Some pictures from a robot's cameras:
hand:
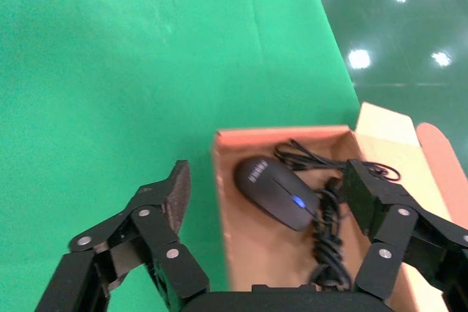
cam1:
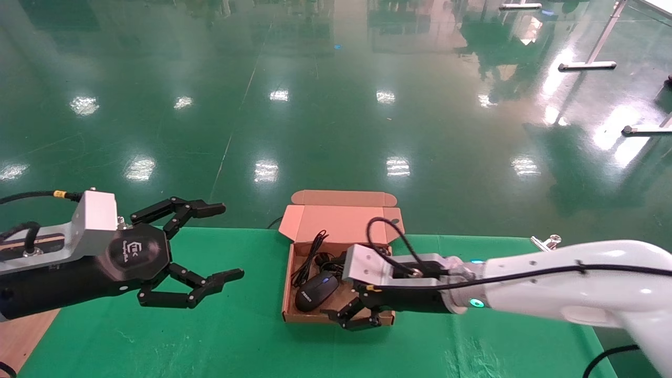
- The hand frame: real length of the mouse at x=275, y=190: 11 cm.
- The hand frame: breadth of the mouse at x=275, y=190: 6 cm.
